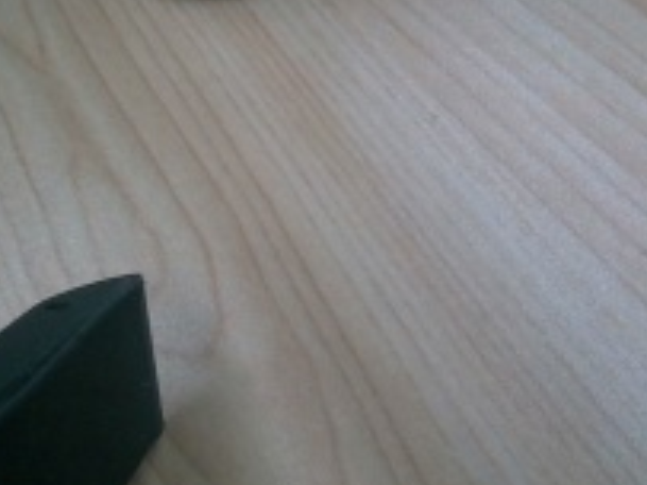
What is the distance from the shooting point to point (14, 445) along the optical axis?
56mm

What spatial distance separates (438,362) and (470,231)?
0.064 ft

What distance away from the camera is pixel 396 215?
9.8cm

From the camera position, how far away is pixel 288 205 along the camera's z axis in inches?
3.95

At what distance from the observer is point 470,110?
0.104 metres

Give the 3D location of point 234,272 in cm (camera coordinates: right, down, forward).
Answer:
(-1.2, 0.4, 9.7)

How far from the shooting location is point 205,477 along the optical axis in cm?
8.5

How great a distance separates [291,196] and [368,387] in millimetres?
30

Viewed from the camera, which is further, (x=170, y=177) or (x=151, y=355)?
(x=170, y=177)

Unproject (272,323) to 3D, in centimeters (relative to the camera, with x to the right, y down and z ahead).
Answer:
(-0.6, 1.1, 9.3)

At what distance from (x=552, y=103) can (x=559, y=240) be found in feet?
0.078

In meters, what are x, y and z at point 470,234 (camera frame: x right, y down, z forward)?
(0.020, -0.001, 0.095)

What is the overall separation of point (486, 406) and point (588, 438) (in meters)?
0.013

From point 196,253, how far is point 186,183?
12 millimetres

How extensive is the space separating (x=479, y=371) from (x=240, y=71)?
0.198ft

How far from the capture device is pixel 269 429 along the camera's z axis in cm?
8.6

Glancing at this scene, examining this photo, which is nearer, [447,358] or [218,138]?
[447,358]

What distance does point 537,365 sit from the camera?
8.5 cm

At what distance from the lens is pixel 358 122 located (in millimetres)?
106

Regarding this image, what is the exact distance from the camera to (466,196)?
98 millimetres
